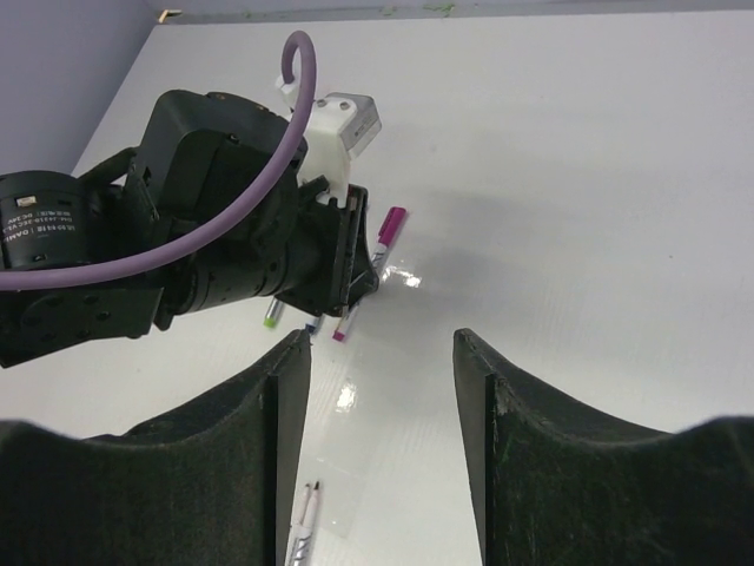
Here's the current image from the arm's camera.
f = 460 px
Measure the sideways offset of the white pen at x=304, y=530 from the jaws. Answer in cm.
6.4 cm to the left.

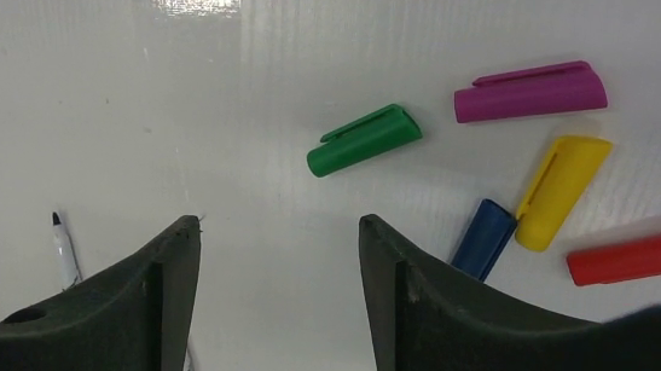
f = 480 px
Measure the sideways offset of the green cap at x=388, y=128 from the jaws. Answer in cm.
3.8 cm to the right.

